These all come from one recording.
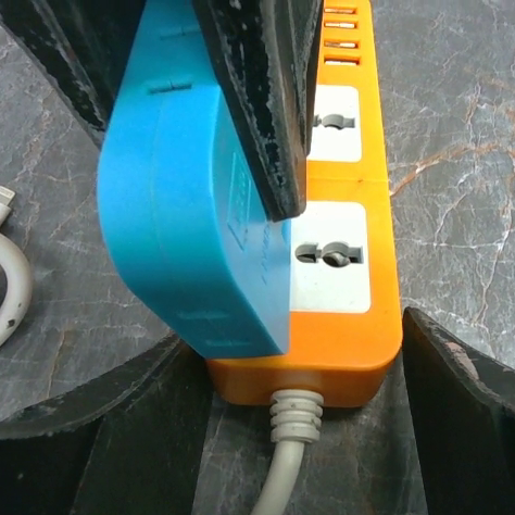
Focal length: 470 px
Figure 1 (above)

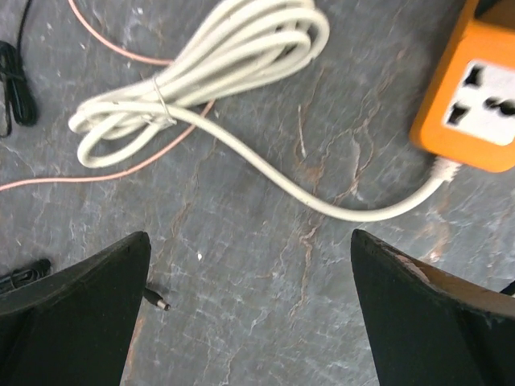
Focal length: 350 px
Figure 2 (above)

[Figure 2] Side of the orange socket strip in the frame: right.
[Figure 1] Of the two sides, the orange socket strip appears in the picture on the right.
